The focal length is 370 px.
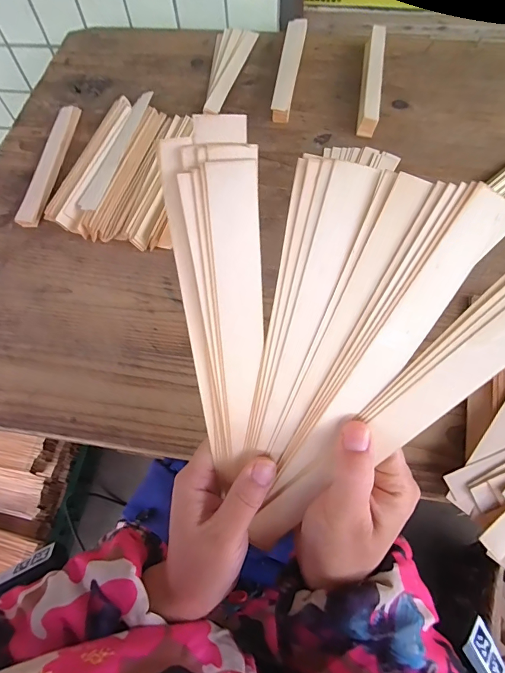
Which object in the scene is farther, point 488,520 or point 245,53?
point 245,53

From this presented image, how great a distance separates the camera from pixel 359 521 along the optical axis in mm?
201

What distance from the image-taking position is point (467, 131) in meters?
0.570

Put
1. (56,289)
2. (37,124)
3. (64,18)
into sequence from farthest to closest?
(64,18), (37,124), (56,289)

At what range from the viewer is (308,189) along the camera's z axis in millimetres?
174

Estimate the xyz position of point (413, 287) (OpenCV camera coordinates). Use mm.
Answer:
(79, -24, 181)

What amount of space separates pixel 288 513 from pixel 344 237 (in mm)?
174

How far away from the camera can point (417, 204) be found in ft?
0.562

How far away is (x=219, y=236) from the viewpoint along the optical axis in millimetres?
175

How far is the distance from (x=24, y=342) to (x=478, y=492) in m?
0.528

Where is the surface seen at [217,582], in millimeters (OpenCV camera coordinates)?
(-22, 151, 226)

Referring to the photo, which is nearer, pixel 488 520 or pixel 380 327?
pixel 380 327

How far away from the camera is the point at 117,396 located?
424 mm

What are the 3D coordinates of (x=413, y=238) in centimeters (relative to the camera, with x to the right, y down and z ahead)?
(7.7, -4.7, 17.6)

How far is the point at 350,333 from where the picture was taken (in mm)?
196

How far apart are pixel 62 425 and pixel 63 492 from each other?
1.528 feet

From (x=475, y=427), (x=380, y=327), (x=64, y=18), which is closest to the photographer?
(x=380, y=327)

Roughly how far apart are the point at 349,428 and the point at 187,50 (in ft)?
2.517

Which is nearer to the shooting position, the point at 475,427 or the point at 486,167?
the point at 475,427

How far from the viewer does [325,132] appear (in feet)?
1.909

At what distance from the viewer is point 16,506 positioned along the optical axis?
2.324 feet

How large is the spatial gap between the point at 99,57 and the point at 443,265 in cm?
78.5

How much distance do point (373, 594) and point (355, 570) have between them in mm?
14
